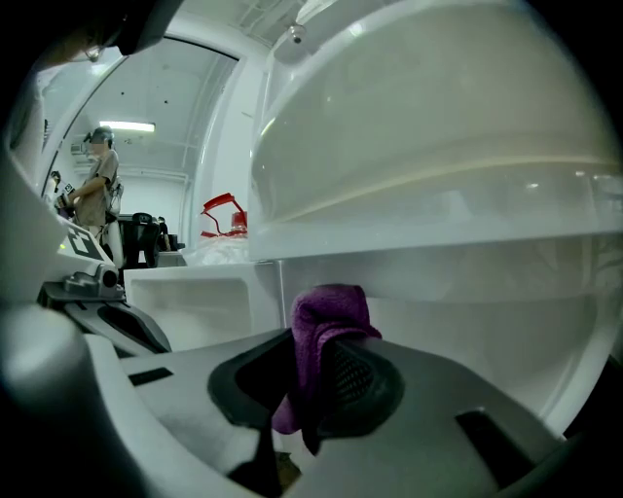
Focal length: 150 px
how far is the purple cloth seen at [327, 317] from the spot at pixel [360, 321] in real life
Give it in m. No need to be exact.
Measured in 3D, the distance from the spot at pixel [360, 321] to the purple cloth seen at [327, 317] is 0.02 m.

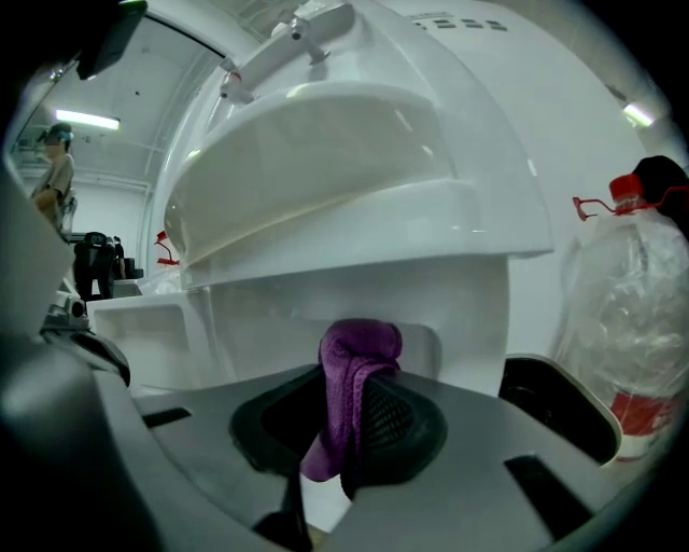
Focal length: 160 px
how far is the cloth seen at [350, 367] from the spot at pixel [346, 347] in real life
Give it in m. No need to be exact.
Measured in 3D, the distance from the spot at pixel [346, 347] to the cloth seen at [350, 367] is 0.01 m.

